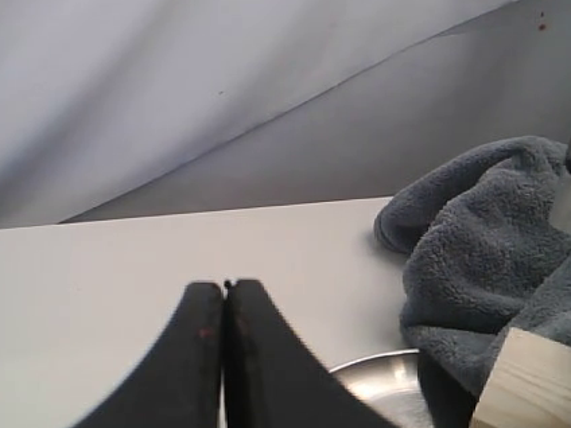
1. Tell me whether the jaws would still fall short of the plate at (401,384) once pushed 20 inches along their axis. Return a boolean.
False
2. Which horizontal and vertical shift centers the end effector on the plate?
Slide 3.7 inches right and 5.9 inches down.
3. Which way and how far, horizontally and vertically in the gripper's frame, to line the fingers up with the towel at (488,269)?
Go 5.4 inches right and 3.6 inches down.
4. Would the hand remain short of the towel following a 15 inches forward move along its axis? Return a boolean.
False
